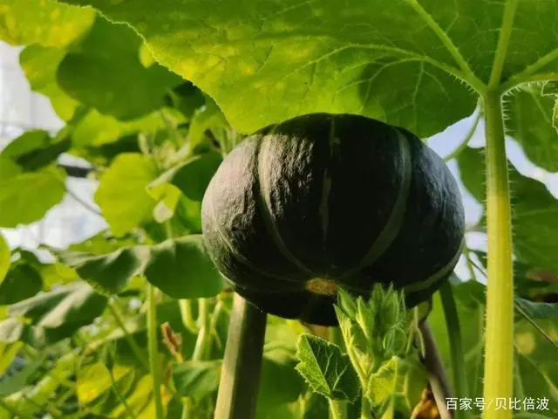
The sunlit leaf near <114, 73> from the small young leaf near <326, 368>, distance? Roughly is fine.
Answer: 728 mm
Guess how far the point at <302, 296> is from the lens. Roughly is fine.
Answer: 859 mm
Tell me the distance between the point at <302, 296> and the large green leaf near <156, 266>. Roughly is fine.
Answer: 218 mm
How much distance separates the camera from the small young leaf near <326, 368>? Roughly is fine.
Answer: 665 mm
